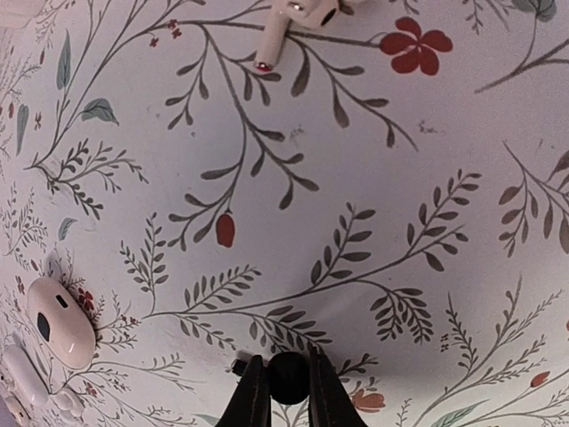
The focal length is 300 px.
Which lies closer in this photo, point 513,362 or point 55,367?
point 513,362

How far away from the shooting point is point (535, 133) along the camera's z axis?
0.205ft

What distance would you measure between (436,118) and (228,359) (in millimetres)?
109

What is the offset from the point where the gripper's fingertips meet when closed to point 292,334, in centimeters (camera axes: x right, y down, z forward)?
(0.1, -1.1, 0.3)

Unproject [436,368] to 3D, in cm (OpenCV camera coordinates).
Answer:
(5.0, 5.2, 8.3)

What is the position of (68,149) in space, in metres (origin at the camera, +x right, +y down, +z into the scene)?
(-0.104, -0.030, 0.118)

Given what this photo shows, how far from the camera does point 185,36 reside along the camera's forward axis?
3.51 inches

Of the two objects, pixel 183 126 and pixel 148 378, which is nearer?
pixel 183 126

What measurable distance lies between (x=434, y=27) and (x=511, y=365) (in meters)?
0.109

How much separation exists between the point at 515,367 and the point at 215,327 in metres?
0.110

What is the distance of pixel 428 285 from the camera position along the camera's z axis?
8.0 centimetres

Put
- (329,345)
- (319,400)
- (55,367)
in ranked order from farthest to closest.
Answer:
(55,367), (329,345), (319,400)

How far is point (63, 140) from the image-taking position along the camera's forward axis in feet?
0.388

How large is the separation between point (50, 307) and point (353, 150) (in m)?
0.158

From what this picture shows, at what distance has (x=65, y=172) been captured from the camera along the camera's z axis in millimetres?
121

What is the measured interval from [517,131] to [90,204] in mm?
161

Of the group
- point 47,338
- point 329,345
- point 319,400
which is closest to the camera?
point 319,400

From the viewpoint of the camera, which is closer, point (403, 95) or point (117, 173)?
point (403, 95)

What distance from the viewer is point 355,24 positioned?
0.073 m

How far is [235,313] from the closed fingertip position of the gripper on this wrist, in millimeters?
27

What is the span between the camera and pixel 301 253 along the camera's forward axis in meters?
0.090

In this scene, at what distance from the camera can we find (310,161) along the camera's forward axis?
0.084m

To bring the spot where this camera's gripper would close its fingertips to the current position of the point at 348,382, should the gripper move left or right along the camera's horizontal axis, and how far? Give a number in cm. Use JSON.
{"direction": "right", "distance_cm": 2.1}

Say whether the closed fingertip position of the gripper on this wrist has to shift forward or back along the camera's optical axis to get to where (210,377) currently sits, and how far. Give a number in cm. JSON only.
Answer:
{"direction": "forward", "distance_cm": 1.9}

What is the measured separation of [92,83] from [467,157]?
14.4 cm

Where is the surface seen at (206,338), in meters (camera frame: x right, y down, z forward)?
(-0.031, 0.049, 0.108)

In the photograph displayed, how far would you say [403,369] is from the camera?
0.283 ft
